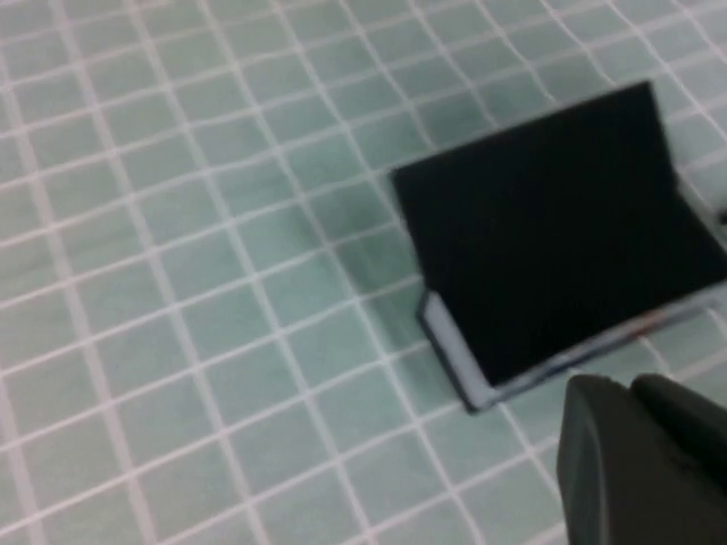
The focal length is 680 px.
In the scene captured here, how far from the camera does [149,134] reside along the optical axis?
1.463ft

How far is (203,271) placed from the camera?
400 mm

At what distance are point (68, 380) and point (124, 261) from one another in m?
0.07

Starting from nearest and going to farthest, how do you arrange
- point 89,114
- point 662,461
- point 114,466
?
point 662,461 → point 114,466 → point 89,114

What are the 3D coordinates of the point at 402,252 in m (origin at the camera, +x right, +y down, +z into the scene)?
(0.026, -0.018, 0.411)

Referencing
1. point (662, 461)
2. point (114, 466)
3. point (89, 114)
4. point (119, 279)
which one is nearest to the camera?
point (662, 461)

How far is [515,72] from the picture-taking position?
483 mm

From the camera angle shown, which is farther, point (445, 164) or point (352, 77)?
point (352, 77)

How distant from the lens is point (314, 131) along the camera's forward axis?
453 millimetres

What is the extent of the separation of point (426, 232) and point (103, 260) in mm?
190

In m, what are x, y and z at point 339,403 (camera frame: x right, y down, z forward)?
(-0.011, 0.065, 0.366)

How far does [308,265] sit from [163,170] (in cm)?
11.5

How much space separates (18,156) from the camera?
435 millimetres

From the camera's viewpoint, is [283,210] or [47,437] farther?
[283,210]

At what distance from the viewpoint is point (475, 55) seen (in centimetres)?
48.9

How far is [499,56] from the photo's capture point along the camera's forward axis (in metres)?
0.49

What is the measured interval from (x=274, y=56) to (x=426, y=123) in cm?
11.9

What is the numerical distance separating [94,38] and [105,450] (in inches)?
11.62

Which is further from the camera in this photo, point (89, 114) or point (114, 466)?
point (89, 114)

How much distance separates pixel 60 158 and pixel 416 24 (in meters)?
0.26

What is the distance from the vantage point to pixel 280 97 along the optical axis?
465 mm

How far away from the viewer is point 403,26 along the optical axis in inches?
19.70

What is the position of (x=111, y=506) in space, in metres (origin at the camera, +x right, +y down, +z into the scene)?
(-0.121, 0.110, 0.337)
